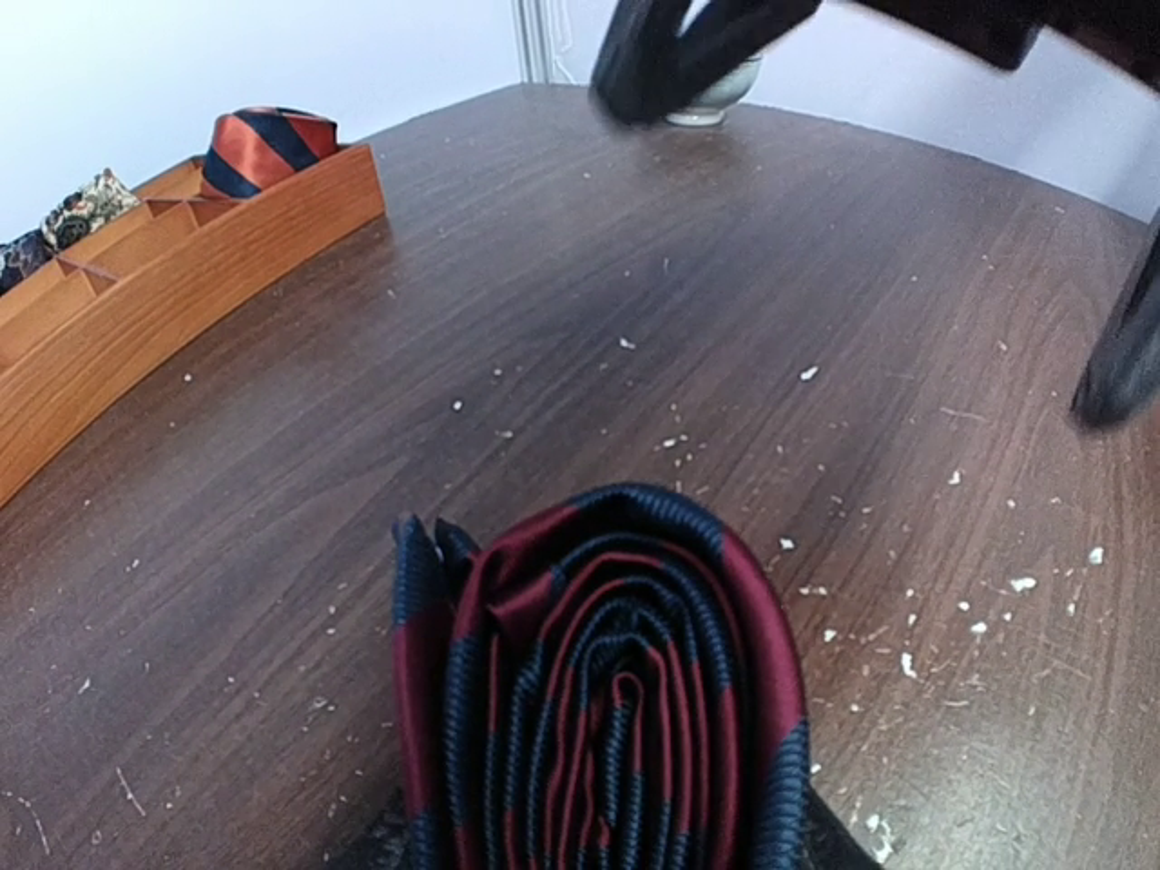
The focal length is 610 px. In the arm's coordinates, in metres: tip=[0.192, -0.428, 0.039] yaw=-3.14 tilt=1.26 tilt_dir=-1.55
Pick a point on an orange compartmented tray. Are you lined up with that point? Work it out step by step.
Orange compartmented tray: at (138, 289)
Spot straight below the gripper: (602, 764)
Offset right in the picture ≈ -0.226 m
Offset up in the picture ≈ 0.188 m
Picture right, in the arm's axes = (cos(yaw), sin(yaw)) = (cos(-3.14), sin(-3.14)) = (-1.000, -0.002)
Picture up, in the arm's axes = (-sin(yaw), cos(yaw)) = (0.002, -1.000)
Move = offset right * picture right + offset up * picture up = -0.226 * (-1.000, -0.002) + 0.188 * (0.002, -1.000) = (0.226, -0.188) m
Goal = tip + move = (0.192, -0.428) + (0.226, -0.188) = (0.418, -0.616) m
Distance to move = sqrt(0.226^2 + (-0.188)^2) = 0.294 m
Lined up (within 0.02 m)? 0.294 >= 0.02, so no
